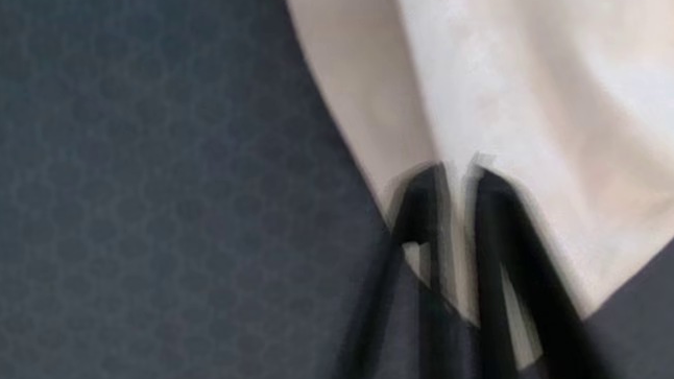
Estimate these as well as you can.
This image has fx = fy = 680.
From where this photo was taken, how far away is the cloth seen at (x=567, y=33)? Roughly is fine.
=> Approx. 15 cm
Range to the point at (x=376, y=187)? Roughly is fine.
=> Approx. 16 cm
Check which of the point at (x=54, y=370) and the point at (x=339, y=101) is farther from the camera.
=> The point at (x=54, y=370)
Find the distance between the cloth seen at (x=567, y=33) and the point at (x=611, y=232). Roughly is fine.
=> Approx. 5 cm
